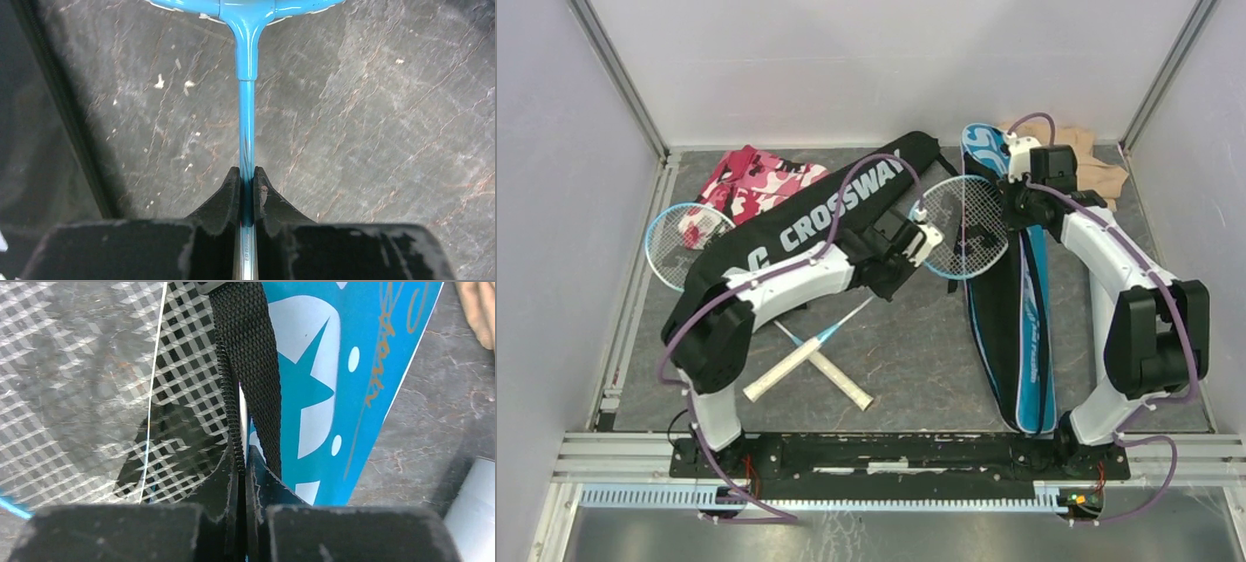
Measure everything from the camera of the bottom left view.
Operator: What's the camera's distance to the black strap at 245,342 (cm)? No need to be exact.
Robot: 11 centimeters
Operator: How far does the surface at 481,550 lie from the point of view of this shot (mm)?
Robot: 235 millimeters
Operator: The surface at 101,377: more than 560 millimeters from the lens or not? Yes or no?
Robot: No
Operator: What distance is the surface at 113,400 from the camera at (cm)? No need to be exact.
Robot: 28 centimeters
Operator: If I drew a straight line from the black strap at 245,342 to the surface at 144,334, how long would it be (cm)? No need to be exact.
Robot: 19 centimeters
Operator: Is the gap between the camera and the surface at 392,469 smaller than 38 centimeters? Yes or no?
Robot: Yes
